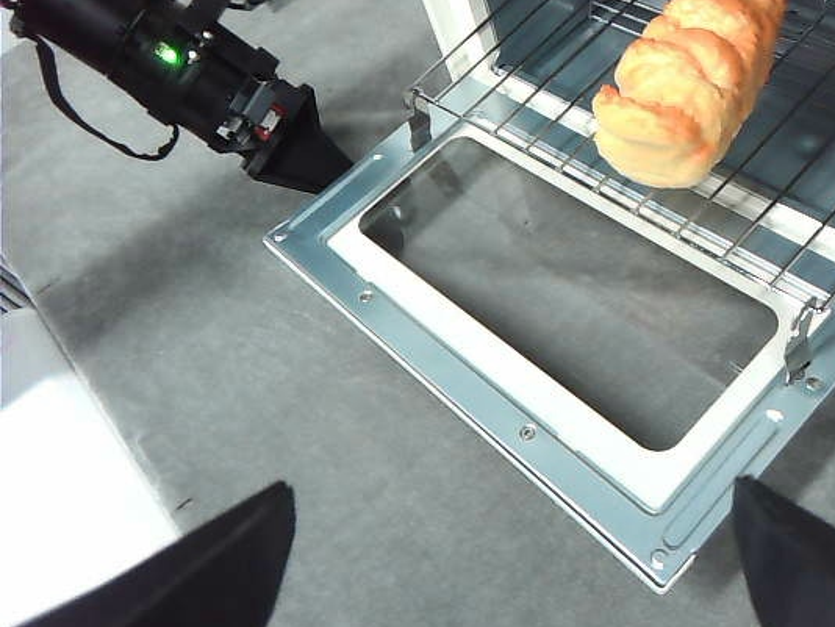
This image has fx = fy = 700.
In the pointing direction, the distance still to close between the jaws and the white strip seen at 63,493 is 23.0 cm.
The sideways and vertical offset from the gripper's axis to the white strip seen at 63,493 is 24.9 cm left and 15.3 cm down.
